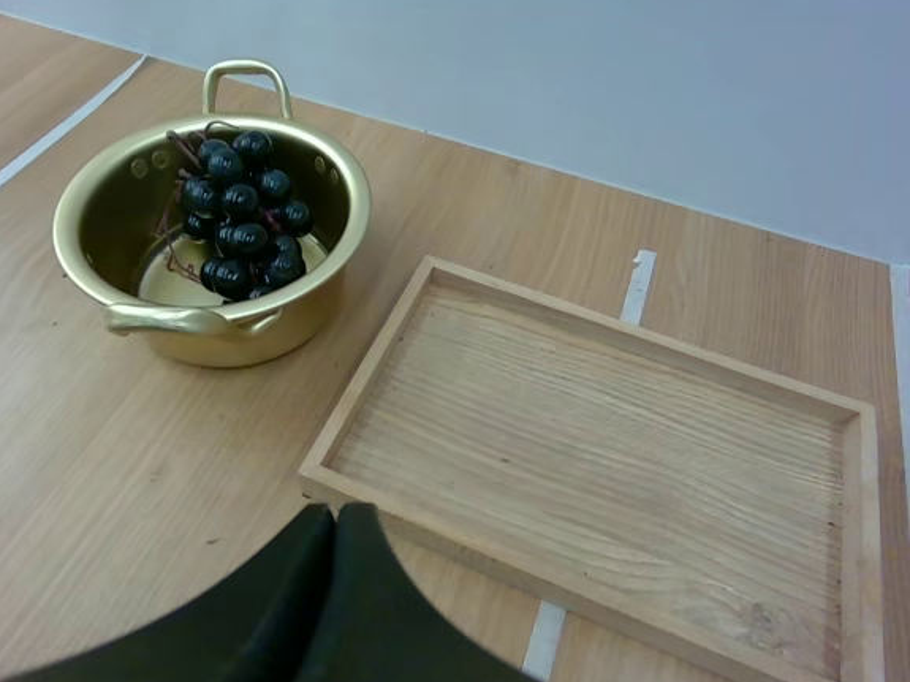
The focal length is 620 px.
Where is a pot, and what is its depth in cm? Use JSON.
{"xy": [109, 250], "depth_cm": 35.2}
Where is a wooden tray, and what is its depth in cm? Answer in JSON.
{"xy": [679, 492], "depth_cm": 30.8}
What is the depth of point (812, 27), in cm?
33.3
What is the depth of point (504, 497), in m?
0.303
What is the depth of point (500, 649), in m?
0.270
